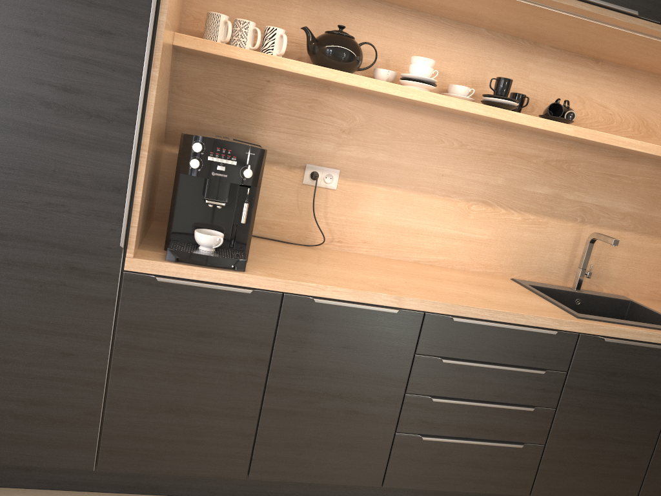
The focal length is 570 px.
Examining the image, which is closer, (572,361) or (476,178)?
(572,361)

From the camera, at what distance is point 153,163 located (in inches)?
75.3

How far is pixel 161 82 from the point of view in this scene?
1.75m

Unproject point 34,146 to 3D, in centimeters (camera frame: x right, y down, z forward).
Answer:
(-83, -28, 161)

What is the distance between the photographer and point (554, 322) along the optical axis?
2.09 metres

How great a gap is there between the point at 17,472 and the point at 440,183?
1926 mm

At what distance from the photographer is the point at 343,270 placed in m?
2.15

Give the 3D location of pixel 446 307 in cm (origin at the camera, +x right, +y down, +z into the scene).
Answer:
(40, 21, 199)

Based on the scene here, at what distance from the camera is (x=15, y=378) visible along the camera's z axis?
176 cm

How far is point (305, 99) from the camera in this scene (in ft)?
7.57

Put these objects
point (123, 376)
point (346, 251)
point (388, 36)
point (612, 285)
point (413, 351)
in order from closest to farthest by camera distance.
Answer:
point (123, 376), point (413, 351), point (388, 36), point (346, 251), point (612, 285)

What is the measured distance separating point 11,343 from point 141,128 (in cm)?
76

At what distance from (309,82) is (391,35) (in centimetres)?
38

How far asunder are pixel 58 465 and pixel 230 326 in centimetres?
71

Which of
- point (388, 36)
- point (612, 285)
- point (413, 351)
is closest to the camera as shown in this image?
point (413, 351)

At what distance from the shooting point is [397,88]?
6.93ft

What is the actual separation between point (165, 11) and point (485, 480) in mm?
1968

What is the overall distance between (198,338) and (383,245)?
3.26ft

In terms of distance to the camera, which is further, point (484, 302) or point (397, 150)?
point (397, 150)

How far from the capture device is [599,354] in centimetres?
216

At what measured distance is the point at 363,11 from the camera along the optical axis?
2.27 metres

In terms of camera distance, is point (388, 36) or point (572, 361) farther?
point (388, 36)

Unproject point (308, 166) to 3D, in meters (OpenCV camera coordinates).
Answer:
(-0.09, -0.34, 2.37)
